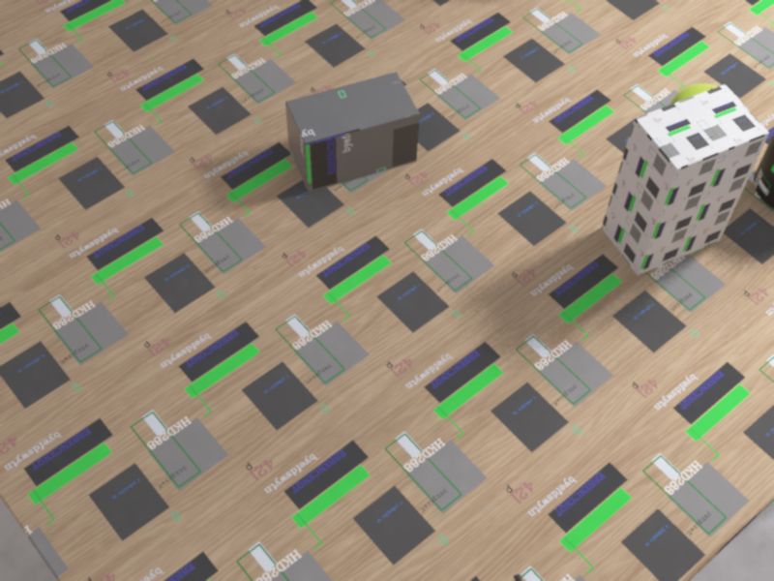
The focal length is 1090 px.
depth reading for the box at 352,131: 1.07 m
sensor-to-spot at 754,295 distance: 1.06 m
the spot at 610,154 distance from viewpoint: 1.15 m
the spot at 382,24 camera depth: 1.26 m
the spot at 724,153 depth: 0.95 m
line length the spot at 627,346 to the box at 352,131: 0.34 m
the spot at 627,346 camera range: 1.02 m
the spot at 309,406 distance from viewpoint: 0.98 m
